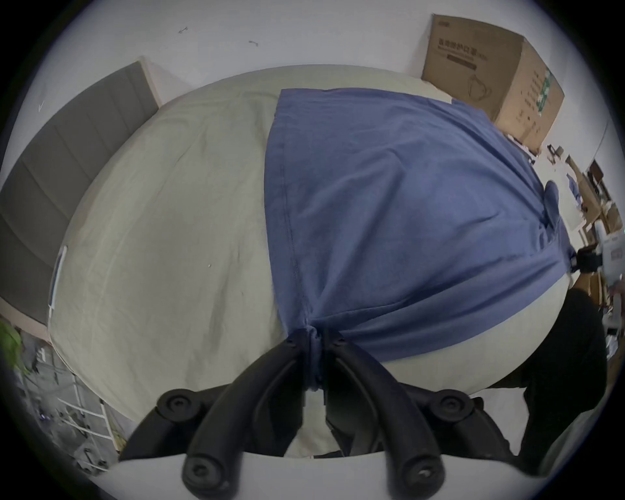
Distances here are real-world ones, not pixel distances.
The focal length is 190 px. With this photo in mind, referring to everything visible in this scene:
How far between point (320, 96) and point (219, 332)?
401 millimetres

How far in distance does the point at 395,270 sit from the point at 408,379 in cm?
7.6

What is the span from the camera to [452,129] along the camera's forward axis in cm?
22.8

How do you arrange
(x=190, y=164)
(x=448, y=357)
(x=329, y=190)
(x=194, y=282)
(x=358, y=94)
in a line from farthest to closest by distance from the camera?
1. (x=358, y=94)
2. (x=190, y=164)
3. (x=329, y=190)
4. (x=194, y=282)
5. (x=448, y=357)

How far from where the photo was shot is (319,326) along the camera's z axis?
4.20 inches

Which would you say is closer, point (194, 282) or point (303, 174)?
point (194, 282)

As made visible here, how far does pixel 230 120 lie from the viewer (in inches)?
9.96

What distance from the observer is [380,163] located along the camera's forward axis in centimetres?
16.9

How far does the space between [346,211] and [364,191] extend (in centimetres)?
2.9

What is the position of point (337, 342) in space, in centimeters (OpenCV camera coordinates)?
(1.2, 4.7, 8.6)

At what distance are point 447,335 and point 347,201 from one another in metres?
0.131

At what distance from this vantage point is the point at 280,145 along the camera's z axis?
0.195m

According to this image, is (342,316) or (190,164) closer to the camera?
(342,316)

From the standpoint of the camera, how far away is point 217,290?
12.3 cm

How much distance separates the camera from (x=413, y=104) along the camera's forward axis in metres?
0.270

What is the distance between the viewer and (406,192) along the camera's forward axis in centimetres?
15.3

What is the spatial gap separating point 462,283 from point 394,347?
0.076m

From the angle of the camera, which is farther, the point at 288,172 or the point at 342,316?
the point at 288,172

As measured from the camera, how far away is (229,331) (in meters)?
0.110

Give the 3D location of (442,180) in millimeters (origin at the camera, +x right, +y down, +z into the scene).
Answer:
(142, -77, 162)

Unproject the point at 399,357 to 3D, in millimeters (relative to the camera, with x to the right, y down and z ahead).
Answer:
(56, 69, 98)

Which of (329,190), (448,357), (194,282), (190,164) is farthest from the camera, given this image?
(190,164)

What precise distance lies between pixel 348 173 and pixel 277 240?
0.312 ft
